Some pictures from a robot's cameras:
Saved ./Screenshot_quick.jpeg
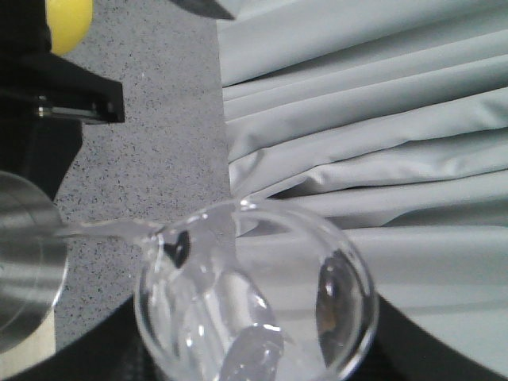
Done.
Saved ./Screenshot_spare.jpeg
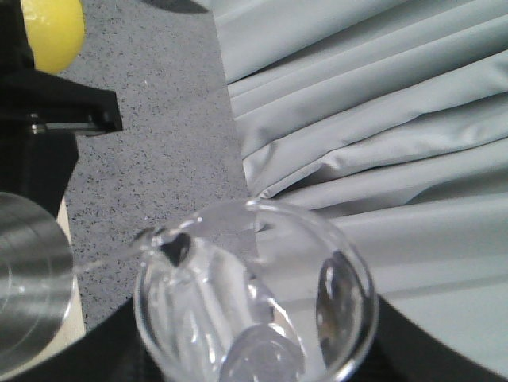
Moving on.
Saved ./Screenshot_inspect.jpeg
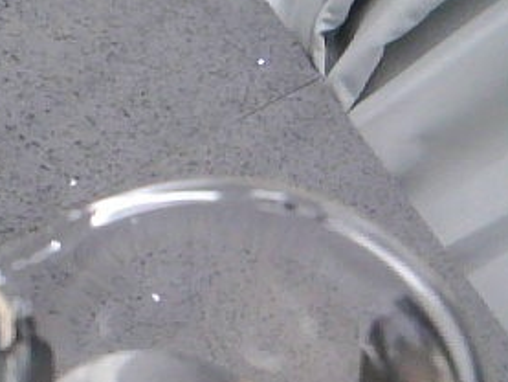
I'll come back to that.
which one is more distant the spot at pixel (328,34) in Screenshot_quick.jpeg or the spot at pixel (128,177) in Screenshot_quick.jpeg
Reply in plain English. Measured from the camera, the farther of the spot at pixel (328,34) in Screenshot_quick.jpeg and the spot at pixel (128,177) in Screenshot_quick.jpeg is the spot at pixel (328,34) in Screenshot_quick.jpeg.
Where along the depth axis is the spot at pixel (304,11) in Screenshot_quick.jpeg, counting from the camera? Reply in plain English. The z-distance from the camera to the spot at pixel (304,11) in Screenshot_quick.jpeg is 56.3 cm.
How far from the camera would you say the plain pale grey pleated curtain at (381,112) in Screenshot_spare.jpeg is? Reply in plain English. The camera sees the plain pale grey pleated curtain at (381,112) in Screenshot_spare.jpeg at a depth of 48.8 cm.
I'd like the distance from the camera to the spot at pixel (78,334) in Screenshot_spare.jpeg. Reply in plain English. The spot at pixel (78,334) in Screenshot_spare.jpeg appears at a camera distance of 25.9 cm.
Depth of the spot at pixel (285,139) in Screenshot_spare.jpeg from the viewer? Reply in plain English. From where the picture was taken, the spot at pixel (285,139) in Screenshot_spare.jpeg is about 56.7 cm away.
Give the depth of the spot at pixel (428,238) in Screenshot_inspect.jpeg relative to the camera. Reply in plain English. Looking through the camera, the spot at pixel (428,238) in Screenshot_inspect.jpeg is about 56.2 cm away.
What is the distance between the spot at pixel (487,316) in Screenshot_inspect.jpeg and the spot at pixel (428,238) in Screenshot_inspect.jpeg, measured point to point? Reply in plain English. Straight-line distance, the spot at pixel (487,316) in Screenshot_inspect.jpeg to the spot at pixel (428,238) in Screenshot_inspect.jpeg: 5.8 cm.
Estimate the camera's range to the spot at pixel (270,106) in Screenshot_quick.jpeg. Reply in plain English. In camera coordinates, the spot at pixel (270,106) in Screenshot_quick.jpeg has a depth of 57.0 cm.
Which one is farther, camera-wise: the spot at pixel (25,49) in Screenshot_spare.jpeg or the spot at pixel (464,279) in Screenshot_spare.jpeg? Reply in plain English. Of the pair the spot at pixel (25,49) in Screenshot_spare.jpeg and the spot at pixel (464,279) in Screenshot_spare.jpeg, the one farther out is the spot at pixel (464,279) in Screenshot_spare.jpeg.
